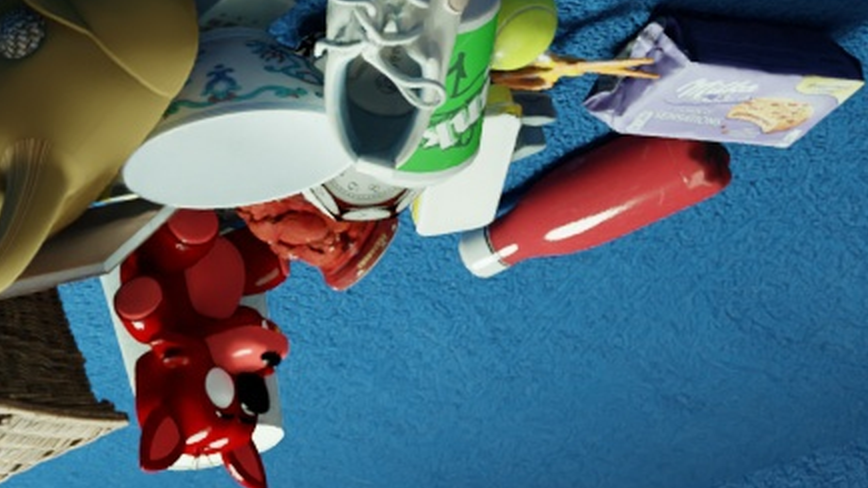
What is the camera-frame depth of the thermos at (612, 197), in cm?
149.1
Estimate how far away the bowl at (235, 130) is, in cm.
110.0
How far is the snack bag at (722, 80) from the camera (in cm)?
133.7
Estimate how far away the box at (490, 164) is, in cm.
134.0
